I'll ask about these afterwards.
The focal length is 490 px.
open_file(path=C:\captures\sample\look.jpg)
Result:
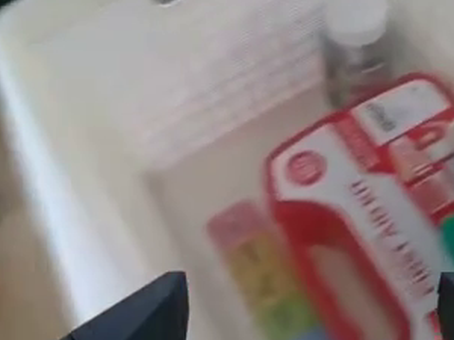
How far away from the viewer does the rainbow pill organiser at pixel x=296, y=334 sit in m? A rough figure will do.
0.38
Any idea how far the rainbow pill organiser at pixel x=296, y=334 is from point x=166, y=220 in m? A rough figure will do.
0.17
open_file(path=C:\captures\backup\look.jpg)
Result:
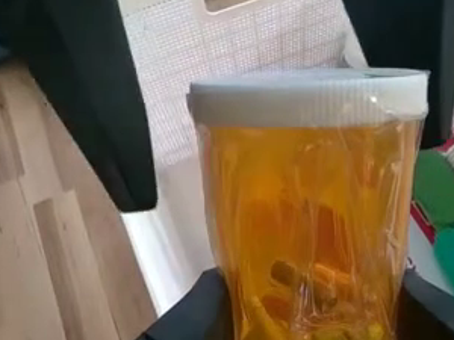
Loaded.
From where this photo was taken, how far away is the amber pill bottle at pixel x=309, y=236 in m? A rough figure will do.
0.09
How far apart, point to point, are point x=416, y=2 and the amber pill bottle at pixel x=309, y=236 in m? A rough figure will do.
0.07
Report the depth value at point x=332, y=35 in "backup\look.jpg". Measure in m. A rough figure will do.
0.48
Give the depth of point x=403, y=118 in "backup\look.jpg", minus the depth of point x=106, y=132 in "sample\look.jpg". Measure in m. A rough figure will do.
-0.34
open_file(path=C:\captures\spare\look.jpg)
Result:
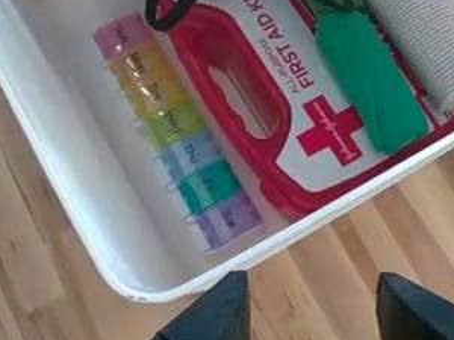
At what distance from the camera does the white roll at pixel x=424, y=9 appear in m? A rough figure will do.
0.35
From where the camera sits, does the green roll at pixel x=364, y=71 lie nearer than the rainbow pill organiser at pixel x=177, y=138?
Yes.
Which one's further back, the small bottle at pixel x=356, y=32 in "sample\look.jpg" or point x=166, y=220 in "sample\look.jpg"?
point x=166, y=220 in "sample\look.jpg"
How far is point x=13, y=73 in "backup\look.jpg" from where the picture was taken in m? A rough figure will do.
0.65
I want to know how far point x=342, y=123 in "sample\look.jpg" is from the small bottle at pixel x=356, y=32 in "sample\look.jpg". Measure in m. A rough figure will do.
0.08
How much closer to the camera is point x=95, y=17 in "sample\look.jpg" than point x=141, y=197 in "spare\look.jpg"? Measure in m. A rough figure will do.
0.07
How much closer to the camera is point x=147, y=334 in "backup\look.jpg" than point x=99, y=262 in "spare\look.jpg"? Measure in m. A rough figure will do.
0.12
